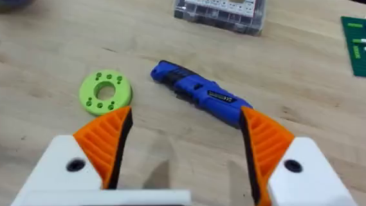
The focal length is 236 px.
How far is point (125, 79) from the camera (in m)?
0.445
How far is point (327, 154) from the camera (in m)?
0.453
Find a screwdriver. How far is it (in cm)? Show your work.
Location: (201, 93)
Opposite edges: (193, 103), (207, 79)
Apparent size = sqrt((207 - 193)^2 + (103 - 79)^2) = 28 px
Physical size ≈ 5.0 cm
Depth = focal length * physical size / apparent size = 236 * 5.0 / 28 = 42.1 cm
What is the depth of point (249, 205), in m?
0.427
